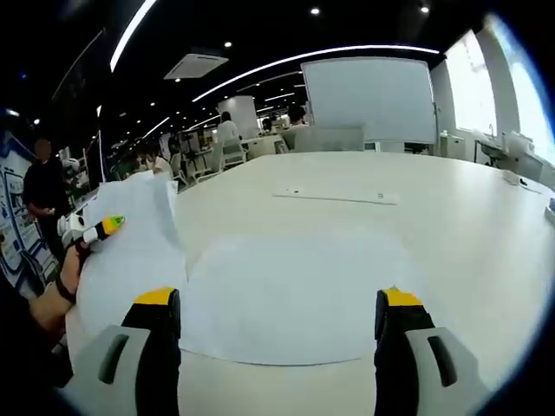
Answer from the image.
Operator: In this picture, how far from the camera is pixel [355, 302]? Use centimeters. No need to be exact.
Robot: 15
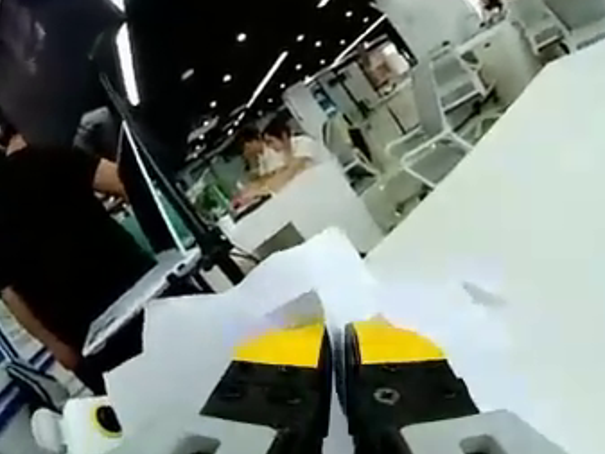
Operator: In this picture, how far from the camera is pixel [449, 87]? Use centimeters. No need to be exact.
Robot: 292
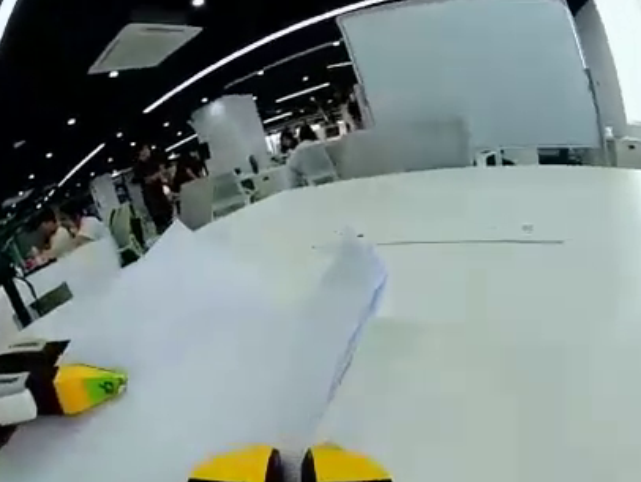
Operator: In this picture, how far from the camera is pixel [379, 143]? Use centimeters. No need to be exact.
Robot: 106
